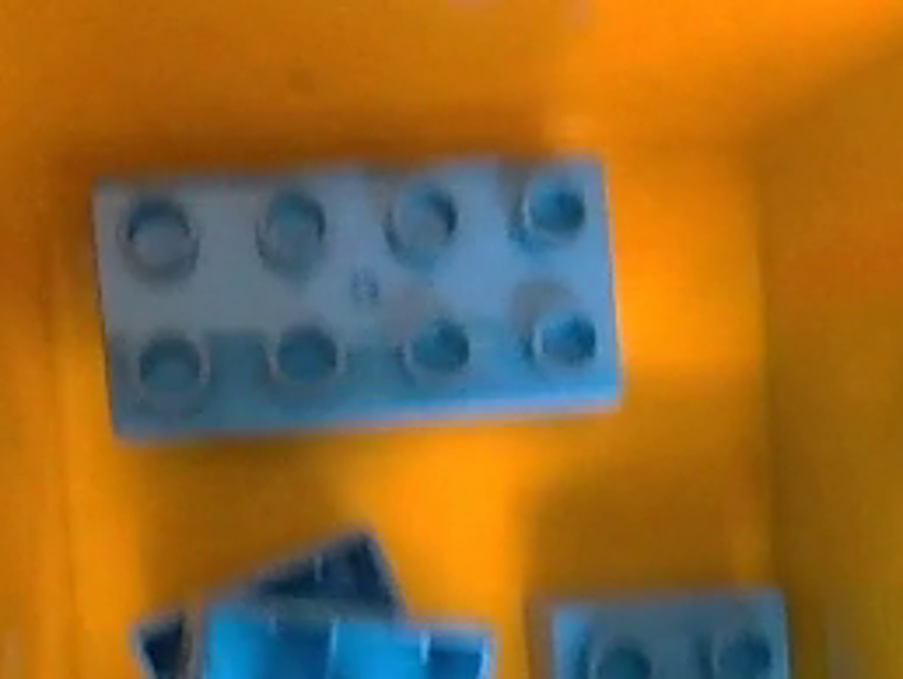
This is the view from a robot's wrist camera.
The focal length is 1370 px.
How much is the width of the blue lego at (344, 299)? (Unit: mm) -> Something like 31 mm.
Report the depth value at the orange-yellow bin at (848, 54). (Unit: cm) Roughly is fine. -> The orange-yellow bin at (848, 54) sits about 15 cm away.
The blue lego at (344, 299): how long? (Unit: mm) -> About 61 mm.
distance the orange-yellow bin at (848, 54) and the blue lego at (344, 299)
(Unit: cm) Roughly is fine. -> Around 7 cm, point to point.
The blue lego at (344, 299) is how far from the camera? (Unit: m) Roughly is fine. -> Roughly 0.17 m from the viewpoint.
